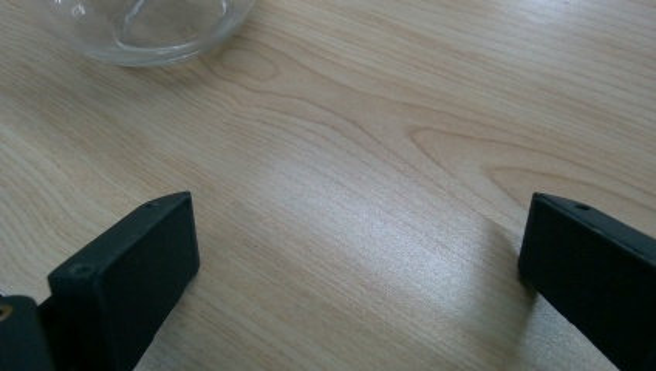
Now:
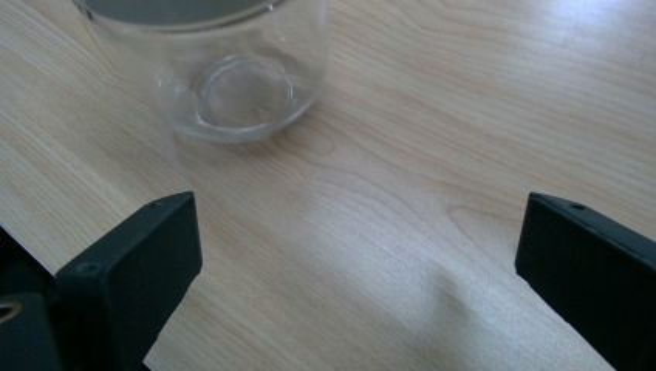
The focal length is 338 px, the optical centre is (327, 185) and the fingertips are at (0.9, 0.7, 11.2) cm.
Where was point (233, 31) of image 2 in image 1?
out of view
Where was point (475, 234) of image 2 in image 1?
[442, 156]
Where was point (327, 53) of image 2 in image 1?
out of view
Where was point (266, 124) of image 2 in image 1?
[194, 42]
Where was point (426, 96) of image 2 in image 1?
[384, 12]
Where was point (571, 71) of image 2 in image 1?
out of view
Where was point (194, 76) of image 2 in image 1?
[114, 8]
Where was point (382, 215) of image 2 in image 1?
[334, 142]
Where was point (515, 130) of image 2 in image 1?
[487, 44]
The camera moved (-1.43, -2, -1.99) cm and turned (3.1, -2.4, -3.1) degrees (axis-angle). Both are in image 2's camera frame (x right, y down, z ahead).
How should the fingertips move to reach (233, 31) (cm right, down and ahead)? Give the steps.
In image 1: out of view, so can't triangulate
Estimated depth: about 16.3 cm
Right of the camera = (x - centre x) * depth / focal length = (233 - 327) * 16.3 / 338 = -4.5 cm
Down from the camera = (y - centre y) * depth / focal length = (31 - 185) * 16.3 / 338 = -7.4 cm
Offset = (right, down, depth) - fingertips = (-4.5, -7.4, 16.3) - (0.9, 0.7, 11.2) = (-5.4, -8.1, 5.1) cm
Would the fingertips close on that exact spot? no
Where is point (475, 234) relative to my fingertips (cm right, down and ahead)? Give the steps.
In image 1: (442, 156)
Lens distortion: small
Without the rotation = (442, 156) rotated by (-3.1, 2.4, 3.1) degrees = (459, 181)
Shift in y = 181 - 234 = -53 px
Pixels from centre = 181 - 185 = -4 px
Depth = (focal length * move down - pixels from centre * move ahead) / shift = (338 * (-2) - (-4) * (-1.99)) / (-53) = (-676 - 7.96) / (-53) = -683.96 / (-53) = 12.9 cm
Right of the camera = (x - centre x) * depth / focal length = (475 - 327) * 12.9 / 338 = 5.6 cm
Down from the camera = (y - centre y) * depth / focal length = (234 - 185) * 12.9 / 338 = 1.9 cm
Offset = (right, down, depth) - fingertips = (5.6, 1.9, 12.9) - (0.9, 0.7, 11.2) = (4.7, 1.2, 1.7) cm
Would the fingertips close on that exact spot? maybe
